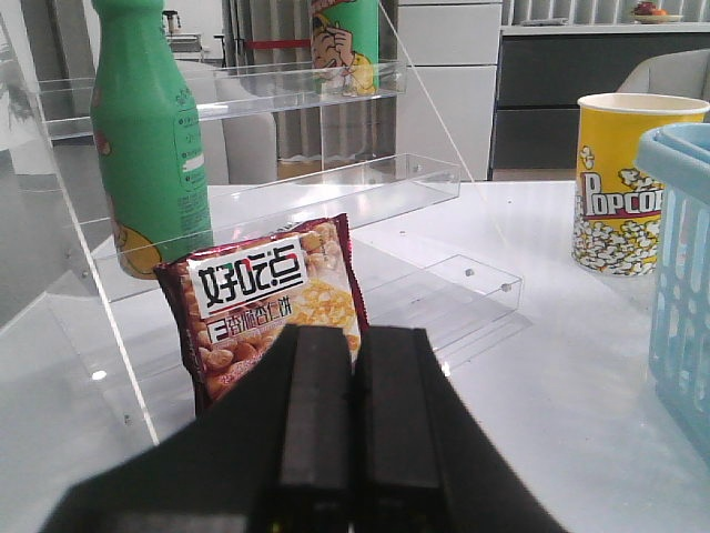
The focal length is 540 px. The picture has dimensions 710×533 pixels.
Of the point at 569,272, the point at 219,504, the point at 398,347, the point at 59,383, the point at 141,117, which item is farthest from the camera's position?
the point at 569,272

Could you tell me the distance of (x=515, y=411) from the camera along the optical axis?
1.287 feet

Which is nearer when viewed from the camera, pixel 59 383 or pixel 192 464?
pixel 192 464

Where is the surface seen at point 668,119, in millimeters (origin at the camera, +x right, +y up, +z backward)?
(286, 112, -503)

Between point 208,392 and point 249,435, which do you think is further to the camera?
point 208,392

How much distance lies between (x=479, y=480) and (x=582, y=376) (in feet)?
1.30

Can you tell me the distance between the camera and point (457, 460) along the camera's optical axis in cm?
7.4

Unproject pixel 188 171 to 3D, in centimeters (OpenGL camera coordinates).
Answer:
(-11.0, 4.6, -35.8)

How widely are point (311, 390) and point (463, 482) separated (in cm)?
3.0

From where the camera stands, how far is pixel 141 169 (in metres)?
0.34

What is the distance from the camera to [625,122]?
518 millimetres

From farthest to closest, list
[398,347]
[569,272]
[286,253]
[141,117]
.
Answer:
[569,272], [286,253], [141,117], [398,347]

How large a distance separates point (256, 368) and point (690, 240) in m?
0.32

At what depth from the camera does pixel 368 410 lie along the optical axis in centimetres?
8.4

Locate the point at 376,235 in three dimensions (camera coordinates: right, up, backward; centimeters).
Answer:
(2.7, 0.8, -71.1)

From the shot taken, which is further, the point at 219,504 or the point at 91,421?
the point at 91,421

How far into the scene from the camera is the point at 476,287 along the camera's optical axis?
572 millimetres

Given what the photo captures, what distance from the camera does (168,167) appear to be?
0.35m

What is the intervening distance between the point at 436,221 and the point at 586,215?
0.716 feet

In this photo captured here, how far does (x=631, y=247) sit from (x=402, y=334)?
0.53 m

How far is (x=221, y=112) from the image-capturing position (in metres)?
0.42

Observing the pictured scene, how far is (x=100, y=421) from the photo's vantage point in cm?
39.2

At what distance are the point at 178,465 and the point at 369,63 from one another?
498mm
